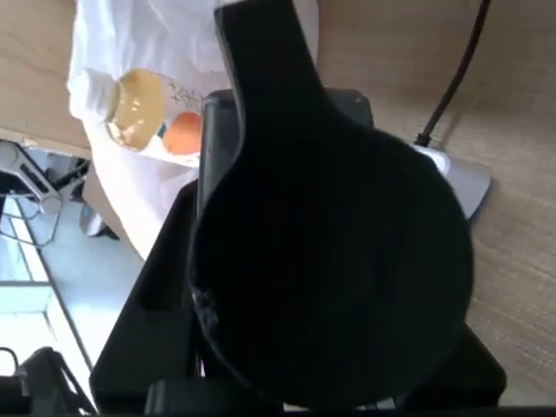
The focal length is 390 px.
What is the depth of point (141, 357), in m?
0.075
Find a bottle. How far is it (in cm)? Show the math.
Location: (153, 120)
Edge pixels: (143, 155), (162, 76)
Apparent size = √((162 − 143)² + (155 − 76)²) = 81 px
True size ≈ 6.6 cm
Distance from the camera = focal length × true size ÷ apparent size = 390 × 6.6 ÷ 81 = 31.8 cm
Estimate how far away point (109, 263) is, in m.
2.062
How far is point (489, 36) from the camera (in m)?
0.248
